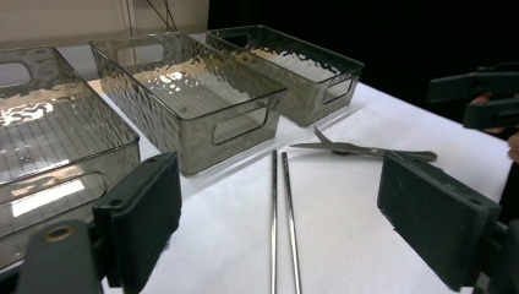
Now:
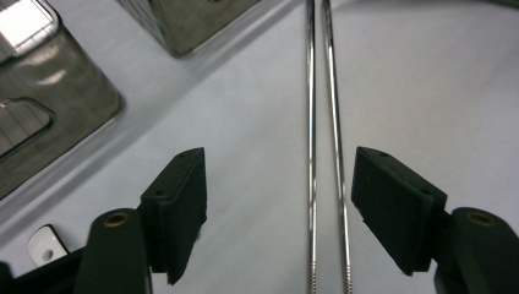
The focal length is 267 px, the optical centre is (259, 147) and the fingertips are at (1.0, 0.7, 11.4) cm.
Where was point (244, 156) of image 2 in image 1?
[224, 239]
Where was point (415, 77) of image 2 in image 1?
[345, 198]
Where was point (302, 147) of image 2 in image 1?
[267, 236]
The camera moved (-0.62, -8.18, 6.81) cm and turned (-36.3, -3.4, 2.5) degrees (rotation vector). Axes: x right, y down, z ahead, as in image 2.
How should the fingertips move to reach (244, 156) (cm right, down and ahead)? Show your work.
In image 1: (224, 239)
Lens distortion: small
Corrected for the turn = (224, 239) rotated by (36.3, 3.4, -2.5) degrees = (241, 65)
Disparity in y = 65 - 156 = -91 px
Pixels from centre = 65 - 147 = -82 px
Depth = (focal length * move down - pixels from centre * move ahead) / disparity = (267 * (-8.18) - (-82) * 6.81) / (-91) = (-2184.06 - (-558.42)) / (-91) = -1625.64 / (-91) = 17.9 cm
Right of the camera = (x - centre x) * depth / focal length = (244 - 259) * 17.9 / 267 = -1.0 cm
Down from the camera = (y - centre y) * depth / focal length = (156 - 147) * 17.9 / 267 = 0.6 cm
Offset = (right, down, depth) - fingertips = (-1.0, 0.6, 17.9) - (1.0, 0.7, 11.4) = (-2.0, -0.1, 6.5) cm
Would closing now pinch that exact spot? no
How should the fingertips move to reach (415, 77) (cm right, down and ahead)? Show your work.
In image 1: (345, 198)
Lens distortion: small
Corrected for the turn = (345, 198) rotated by (36.3, 3.4, -2.5) degrees = (371, 14)
Disparity in y = 14 - 77 = -63 px
Pixels from centre = 14 - 147 = -133 px
Depth = (focal length * move down - pixels from centre * move ahead) / disparity = (267 * (-8.18) - (-133) * 6.81) / (-63) = (-2184.06 - (-905.73)) / (-63) = -1278.33 / (-63) = 20.3 cm
Right of the camera = (x - centre x) * depth / focal length = (415 - 259) * 20.3 / 267 = 11.9 cm
Down from the camera = (y - centre y) * depth / focal length = (77 - 147) * 20.3 / 267 = -5.3 cm
Offset = (right, down, depth) - fingertips = (11.9, -5.3, 20.3) - (1.0, 0.7, 11.4) = (10.9, -6.0, 8.9) cm
Would closing now pinch that exact spot? no
